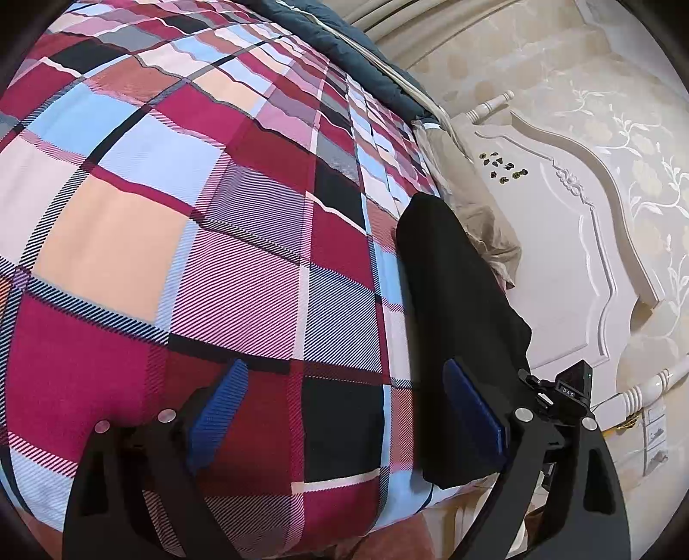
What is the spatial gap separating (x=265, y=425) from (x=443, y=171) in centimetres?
71.5

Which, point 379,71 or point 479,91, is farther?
point 479,91

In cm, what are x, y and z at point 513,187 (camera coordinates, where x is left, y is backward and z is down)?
(-68.1, -85.4, -40.3)

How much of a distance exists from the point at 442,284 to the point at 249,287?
0.15m

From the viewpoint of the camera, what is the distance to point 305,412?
0.376ft

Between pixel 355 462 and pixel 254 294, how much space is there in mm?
105

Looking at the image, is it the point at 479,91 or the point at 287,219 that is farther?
the point at 479,91

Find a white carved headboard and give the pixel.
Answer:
[573, 259]

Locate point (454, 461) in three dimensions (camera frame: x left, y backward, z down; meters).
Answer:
(-0.073, -0.137, 0.117)

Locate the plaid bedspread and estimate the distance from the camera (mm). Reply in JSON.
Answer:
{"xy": [194, 216], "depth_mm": 111}

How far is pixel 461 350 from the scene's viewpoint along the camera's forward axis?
179 millimetres

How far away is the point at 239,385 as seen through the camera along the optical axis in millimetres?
92

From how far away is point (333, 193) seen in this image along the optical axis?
0.21 m

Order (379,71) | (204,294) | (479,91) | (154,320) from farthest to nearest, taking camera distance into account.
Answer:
(479,91), (379,71), (204,294), (154,320)

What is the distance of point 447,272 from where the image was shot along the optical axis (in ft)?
0.68

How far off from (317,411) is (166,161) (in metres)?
0.15

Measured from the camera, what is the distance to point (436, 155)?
675 mm

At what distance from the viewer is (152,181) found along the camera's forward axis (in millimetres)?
97

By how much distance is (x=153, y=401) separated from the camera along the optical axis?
69 mm
